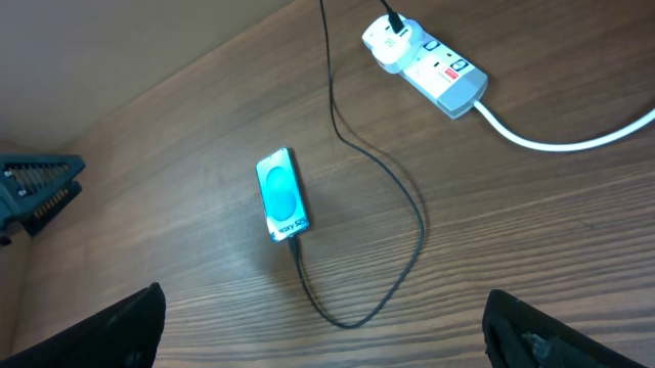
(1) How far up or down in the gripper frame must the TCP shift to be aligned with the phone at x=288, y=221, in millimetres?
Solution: The gripper should go 191 mm down.
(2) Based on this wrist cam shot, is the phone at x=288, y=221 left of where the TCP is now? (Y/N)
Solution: Y.
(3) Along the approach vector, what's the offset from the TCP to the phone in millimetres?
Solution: The phone: 363 mm.
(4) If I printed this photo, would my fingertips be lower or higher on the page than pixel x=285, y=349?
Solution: The fingertips are higher in the photo.
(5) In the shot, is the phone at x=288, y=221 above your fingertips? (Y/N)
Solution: Y.
